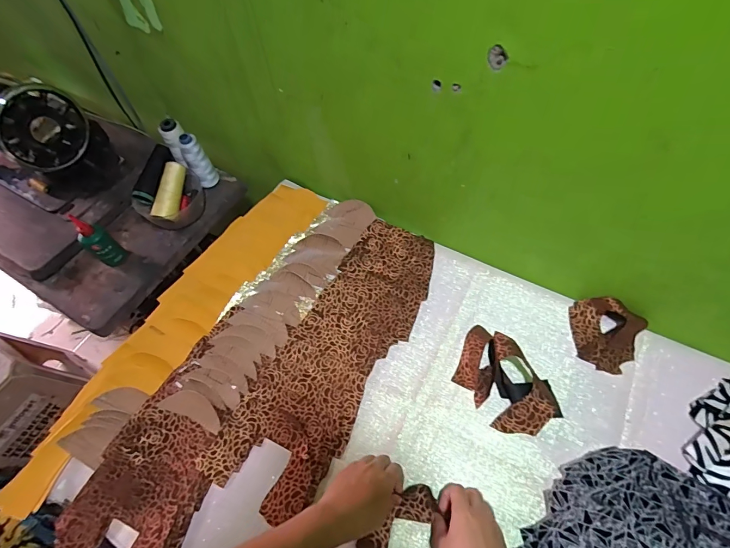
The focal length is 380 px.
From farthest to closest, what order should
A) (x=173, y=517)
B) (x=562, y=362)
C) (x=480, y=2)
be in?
(x=562, y=362) → (x=173, y=517) → (x=480, y=2)

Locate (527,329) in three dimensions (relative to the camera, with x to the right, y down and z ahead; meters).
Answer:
(0.254, 0.086, 0.588)

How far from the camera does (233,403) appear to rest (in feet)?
1.799

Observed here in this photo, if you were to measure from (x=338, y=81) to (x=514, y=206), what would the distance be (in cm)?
29.7

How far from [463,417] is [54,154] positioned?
82.3cm

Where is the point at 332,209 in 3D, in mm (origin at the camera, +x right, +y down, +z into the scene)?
(-61, -121, 716)

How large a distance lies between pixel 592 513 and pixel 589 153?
414 millimetres

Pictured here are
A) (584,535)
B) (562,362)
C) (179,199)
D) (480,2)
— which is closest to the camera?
(480,2)

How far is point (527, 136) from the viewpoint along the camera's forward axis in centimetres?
43.3

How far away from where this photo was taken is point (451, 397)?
1.782 feet

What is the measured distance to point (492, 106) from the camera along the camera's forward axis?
425 mm

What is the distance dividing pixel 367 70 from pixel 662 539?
65.5 centimetres

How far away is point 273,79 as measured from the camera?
57.6 cm

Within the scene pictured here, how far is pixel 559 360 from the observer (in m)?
0.564

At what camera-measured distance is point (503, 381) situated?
537 millimetres

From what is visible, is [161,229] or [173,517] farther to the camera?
[161,229]

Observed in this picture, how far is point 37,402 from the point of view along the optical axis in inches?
41.56

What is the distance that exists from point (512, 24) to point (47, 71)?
123.4 cm

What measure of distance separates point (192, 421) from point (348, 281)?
1.021 ft

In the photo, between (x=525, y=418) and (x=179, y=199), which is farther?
(x=179, y=199)

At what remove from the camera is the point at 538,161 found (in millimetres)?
452

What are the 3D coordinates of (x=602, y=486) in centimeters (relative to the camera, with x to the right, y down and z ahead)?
(28.6, 25.6, 45.3)

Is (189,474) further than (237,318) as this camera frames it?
No
